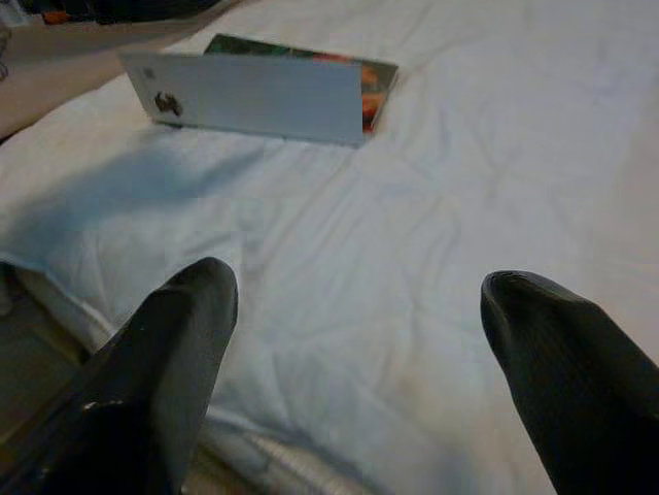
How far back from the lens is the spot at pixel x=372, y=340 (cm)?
23.6
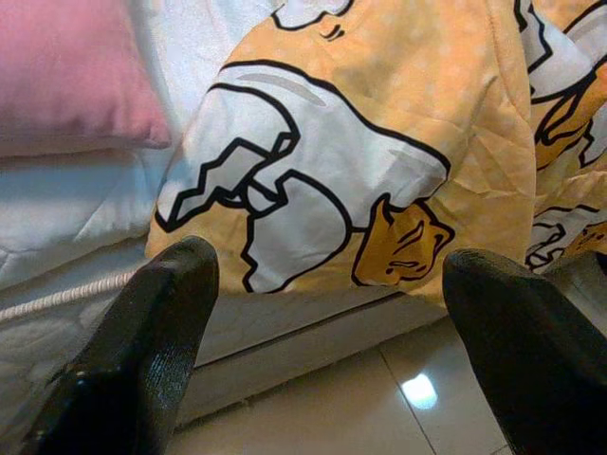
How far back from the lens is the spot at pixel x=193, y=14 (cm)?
37.9
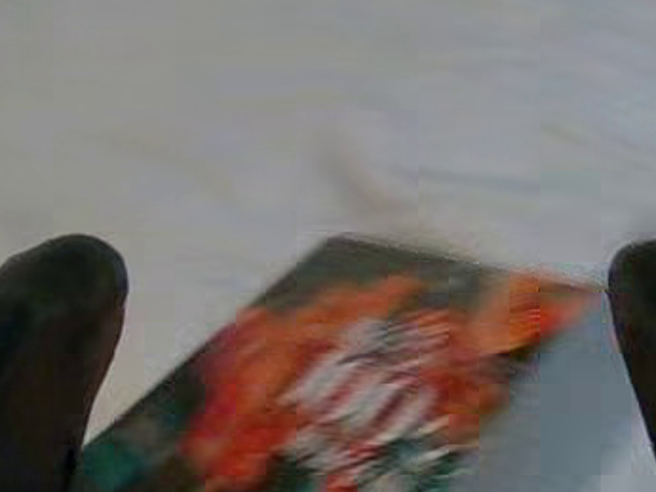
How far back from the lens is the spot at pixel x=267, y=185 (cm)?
37.6
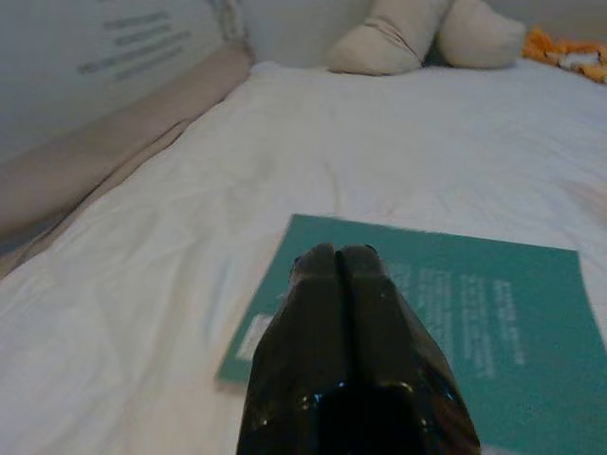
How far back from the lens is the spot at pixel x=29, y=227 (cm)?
39.3
